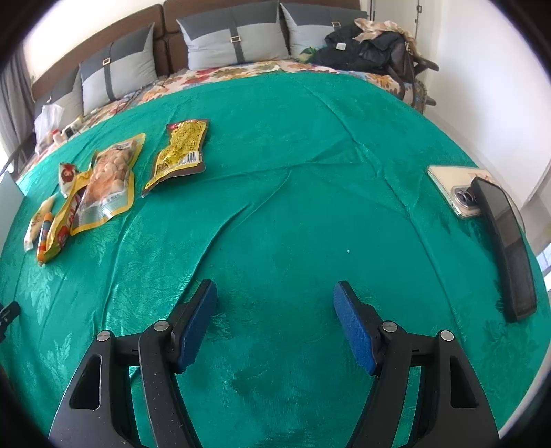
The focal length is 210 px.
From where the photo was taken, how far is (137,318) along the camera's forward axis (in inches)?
4.33

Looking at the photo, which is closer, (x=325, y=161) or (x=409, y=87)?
(x=325, y=161)

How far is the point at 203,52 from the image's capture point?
0.780 m

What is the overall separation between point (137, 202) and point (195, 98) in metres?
0.283

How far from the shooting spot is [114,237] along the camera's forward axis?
0.488 ft

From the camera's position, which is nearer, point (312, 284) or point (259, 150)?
point (312, 284)

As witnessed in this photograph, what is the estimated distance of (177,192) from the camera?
6.88 inches

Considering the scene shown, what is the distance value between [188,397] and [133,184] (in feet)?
0.650

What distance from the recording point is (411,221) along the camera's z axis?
0.144 m

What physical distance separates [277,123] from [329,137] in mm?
68

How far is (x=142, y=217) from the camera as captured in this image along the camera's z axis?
16.0 centimetres

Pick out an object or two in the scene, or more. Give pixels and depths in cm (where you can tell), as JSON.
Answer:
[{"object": "black phone", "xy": [506, 247]}, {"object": "clear-fronted yellow pack", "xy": [110, 178]}, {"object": "dark yellow-printed pack", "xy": [181, 152], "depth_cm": 19.5}, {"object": "pale phone", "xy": [450, 186], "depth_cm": 15.8}]

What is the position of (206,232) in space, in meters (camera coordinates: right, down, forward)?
(-0.048, 0.003, 0.148)

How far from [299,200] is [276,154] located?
0.064 m

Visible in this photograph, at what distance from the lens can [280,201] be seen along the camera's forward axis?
0.161m

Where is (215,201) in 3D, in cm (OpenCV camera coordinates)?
(-4.6, -2.1, 16.5)

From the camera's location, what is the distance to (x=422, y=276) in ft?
0.385

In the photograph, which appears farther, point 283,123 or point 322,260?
point 283,123
